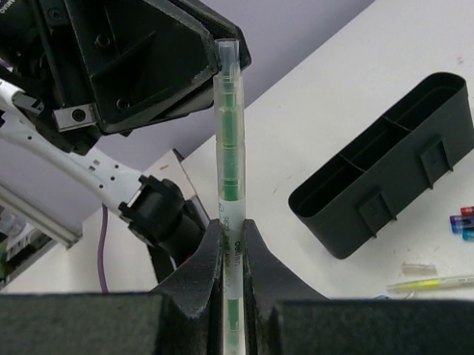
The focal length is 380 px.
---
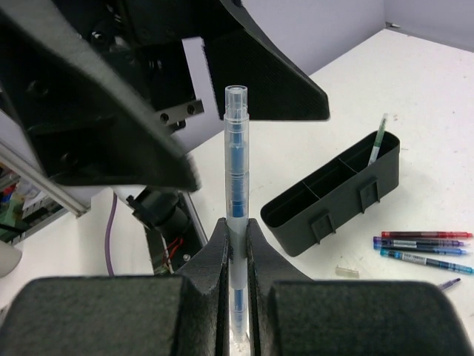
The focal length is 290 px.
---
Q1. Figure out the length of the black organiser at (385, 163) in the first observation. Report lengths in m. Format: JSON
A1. {"result_m": 0.227}

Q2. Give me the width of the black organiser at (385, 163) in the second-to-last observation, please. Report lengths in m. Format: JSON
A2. {"result_m": 0.104}

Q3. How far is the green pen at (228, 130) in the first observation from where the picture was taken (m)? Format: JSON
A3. {"result_m": 0.126}

